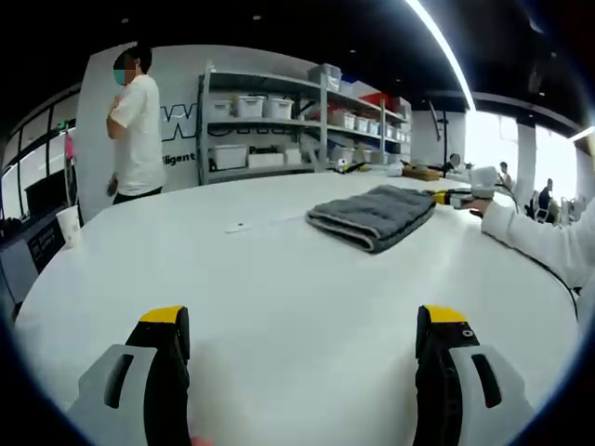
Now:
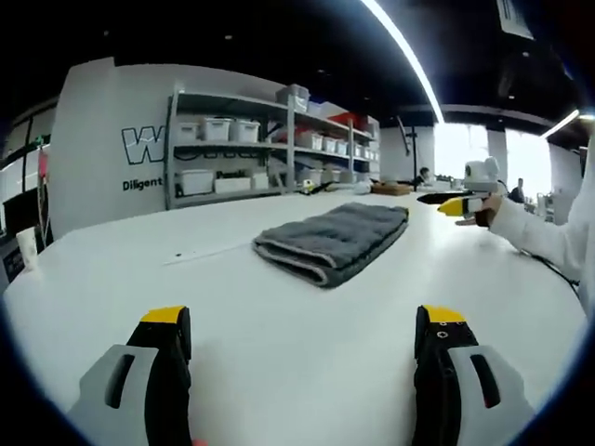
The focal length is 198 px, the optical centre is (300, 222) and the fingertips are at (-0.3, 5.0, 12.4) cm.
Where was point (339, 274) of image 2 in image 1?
[382, 243]
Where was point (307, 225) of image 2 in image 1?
[352, 202]
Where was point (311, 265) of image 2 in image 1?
[361, 235]
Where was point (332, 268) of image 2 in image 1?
[377, 238]
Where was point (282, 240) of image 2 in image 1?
[335, 214]
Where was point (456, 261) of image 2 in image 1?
[472, 252]
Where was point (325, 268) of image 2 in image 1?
[372, 238]
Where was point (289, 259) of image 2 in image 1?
[343, 230]
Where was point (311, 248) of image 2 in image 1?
[361, 222]
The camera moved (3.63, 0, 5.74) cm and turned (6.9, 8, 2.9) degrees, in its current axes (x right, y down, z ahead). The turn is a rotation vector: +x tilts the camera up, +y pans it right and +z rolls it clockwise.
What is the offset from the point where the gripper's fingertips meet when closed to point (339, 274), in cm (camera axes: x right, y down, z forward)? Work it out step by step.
In image 1: (382, 243)
Lens distortion: too large to triangulate
Estimated depth ≈ 20.1 cm
Right of the camera ≈ 4.1 cm
Down from the camera ≈ 5.5 cm
From the fingertips = (right, down, depth) - fingertips = (4.1, 5.5, 20.1) - (-0.3, 5.0, 12.4) = (4.4, 0.5, 7.7) cm
Between the fingers? no
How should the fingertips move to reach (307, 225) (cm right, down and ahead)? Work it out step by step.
In image 1: (352, 202)
Lens distortion: too large to triangulate
Estimated depth ≈ 32.2 cm
Right of the camera = (x - centre x) · depth / focal length = (307 - 300) · 32.2 / 198 = 1.1 cm
Down from the camera = (y - centre y) · depth / focal length = (225 - 222) · 32.2 / 198 = 0.5 cm
From the fingertips = (right, down, depth) - fingertips = (1.1, 0.5, 32.2) - (-0.3, 5.0, 12.4) = (1.4, -4.5, 19.8) cm
Between the fingers? no
